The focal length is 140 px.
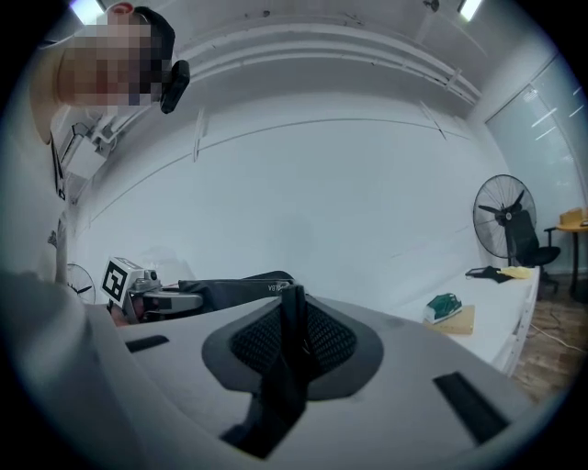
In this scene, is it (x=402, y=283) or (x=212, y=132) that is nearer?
(x=402, y=283)

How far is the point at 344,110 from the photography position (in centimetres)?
96.1

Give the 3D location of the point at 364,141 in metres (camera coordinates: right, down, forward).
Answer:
(0.531, -0.697, 0.903)

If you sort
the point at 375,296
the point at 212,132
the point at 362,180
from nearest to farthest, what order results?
the point at 375,296 → the point at 362,180 → the point at 212,132

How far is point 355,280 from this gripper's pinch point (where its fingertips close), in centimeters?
78.5

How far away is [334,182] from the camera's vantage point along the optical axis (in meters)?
0.857

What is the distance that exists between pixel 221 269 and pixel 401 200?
4.223 feet

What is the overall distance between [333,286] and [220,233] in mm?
765

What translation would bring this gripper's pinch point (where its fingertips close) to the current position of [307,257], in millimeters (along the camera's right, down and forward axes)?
(74, 98, 685)

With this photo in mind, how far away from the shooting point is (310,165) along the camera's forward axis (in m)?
0.878

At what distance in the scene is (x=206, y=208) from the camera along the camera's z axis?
85.6cm

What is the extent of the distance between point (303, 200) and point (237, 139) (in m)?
0.740

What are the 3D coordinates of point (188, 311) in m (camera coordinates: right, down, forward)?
(-0.185, 0.139, 0.184)

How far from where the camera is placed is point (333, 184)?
855mm

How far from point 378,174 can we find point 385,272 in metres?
0.666

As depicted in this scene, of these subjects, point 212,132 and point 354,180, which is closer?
point 354,180

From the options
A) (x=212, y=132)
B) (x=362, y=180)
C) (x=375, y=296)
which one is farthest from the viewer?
(x=212, y=132)

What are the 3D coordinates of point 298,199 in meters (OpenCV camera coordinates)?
(0.015, -0.197, 0.844)

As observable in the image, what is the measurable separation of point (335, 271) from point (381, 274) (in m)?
0.302

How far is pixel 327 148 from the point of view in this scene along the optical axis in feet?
2.940

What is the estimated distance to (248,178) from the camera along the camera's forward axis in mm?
876

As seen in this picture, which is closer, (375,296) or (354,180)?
(375,296)

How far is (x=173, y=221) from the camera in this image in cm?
85.3

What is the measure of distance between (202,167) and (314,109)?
41.35 inches

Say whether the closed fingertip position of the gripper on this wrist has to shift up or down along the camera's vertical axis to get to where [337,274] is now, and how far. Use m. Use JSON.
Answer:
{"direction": "down", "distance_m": 0.196}

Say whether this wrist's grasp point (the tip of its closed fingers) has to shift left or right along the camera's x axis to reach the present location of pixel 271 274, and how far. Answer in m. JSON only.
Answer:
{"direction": "left", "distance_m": 0.124}

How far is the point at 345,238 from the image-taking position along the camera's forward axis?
80.2 centimetres
